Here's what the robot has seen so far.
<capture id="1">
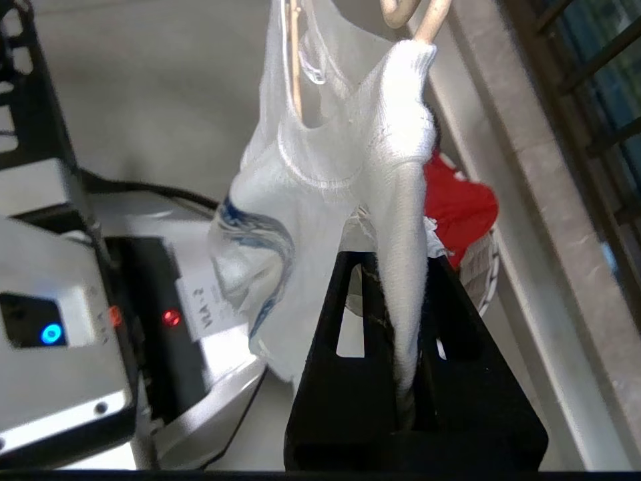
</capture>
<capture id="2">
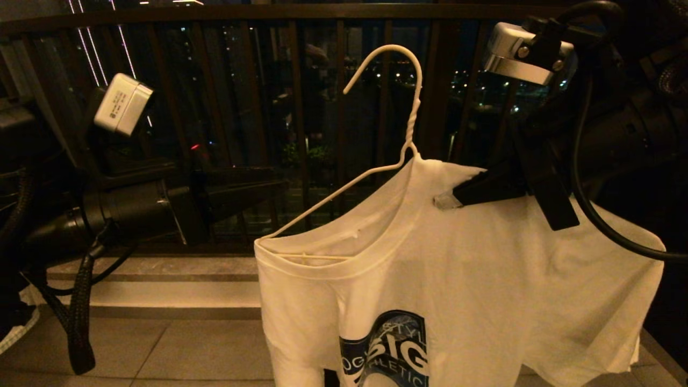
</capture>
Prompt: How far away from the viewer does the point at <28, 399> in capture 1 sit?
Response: 0.298 metres

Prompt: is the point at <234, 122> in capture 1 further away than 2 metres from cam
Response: no

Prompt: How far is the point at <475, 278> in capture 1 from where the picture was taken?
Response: 0.609 metres

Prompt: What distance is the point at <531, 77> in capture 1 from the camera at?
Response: 0.810 metres

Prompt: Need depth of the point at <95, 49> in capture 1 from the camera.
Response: 1.069 metres

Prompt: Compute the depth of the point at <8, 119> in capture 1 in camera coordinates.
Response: 0.508 metres

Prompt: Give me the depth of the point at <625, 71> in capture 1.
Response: 0.678 metres

